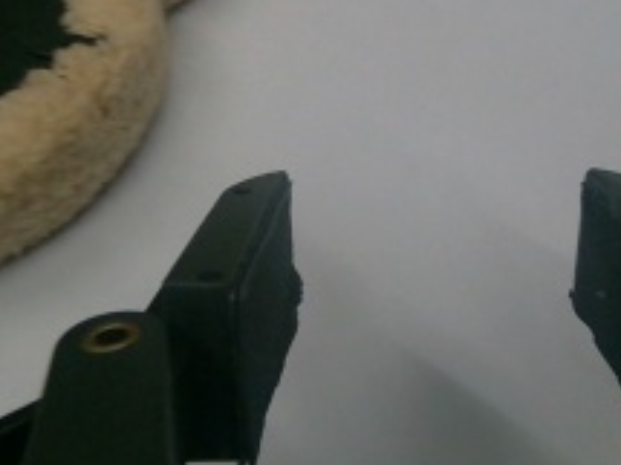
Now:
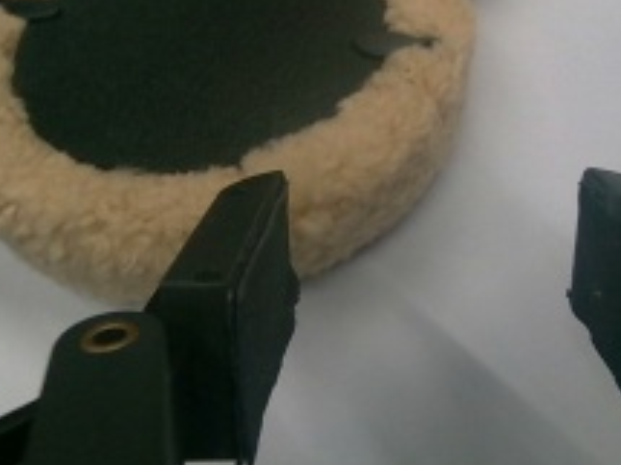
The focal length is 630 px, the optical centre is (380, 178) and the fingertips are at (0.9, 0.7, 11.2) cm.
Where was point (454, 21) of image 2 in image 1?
[126, 20]
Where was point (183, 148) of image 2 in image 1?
out of view
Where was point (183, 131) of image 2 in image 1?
out of view
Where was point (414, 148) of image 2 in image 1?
[61, 139]
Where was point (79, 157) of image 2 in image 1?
out of view
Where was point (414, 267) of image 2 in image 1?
[107, 256]
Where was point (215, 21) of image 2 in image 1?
out of view
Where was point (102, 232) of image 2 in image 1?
out of view
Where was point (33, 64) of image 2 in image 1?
out of view
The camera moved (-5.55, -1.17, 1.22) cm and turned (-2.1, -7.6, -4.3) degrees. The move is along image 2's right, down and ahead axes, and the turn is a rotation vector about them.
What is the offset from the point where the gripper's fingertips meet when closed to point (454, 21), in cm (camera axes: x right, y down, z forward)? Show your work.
In image 1: (126, 20)
Lens distortion: small
Corrected for the turn = (126, 20) rotated by (2.1, 7.6, 4.3) degrees = (229, -13)
Parallax in x = 229 - 454 = -225 px
Pixels from centre = 229 - 380 = -151 px
Depth = (focal length × move right - pixels from centre × move ahead) / parallax = (630 × (-5.55) - (-151) × 1.22) / (-225) = (-3496.5 - (-184.22)) / (-225) = -3312.28 / (-225) = 14.7 cm
Right of the camera = (x - centre x) × depth / focal length = (454 - 380) × 14.7 / 630 = 1.7 cm
Down from the camera = (y - centre y) × depth / focal length = (21 - 178) × 14.7 / 630 = -3.7 cm
From the fingertips = (right, down, depth) - fingertips = (1.7, -3.7, 14.7) - (0.9, 0.7, 11.2) = (0.8, -4.4, 3.5) cm
Is that point where the fingertips would close? no
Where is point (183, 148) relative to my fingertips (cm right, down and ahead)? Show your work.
In image 1: out of view, so can't triangulate
Estimated depth ≈ 12.9 cm
Right of the camera = (x - centre x) × depth / focal length = (183 - 380) × 12.9 / 630 = -4.0 cm
Down from the camera = (y - centre y) × depth / focal length = (148 - 178) × 12.9 / 630 = -0.6 cm
From the fingertips = (right, down, depth) - fingertips = (-4.0, -0.6, 12.9) - (0.9, 0.7, 11.2) = (-4.9, -1.3, 1.7) cm
Is that point where the fingertips would close? no
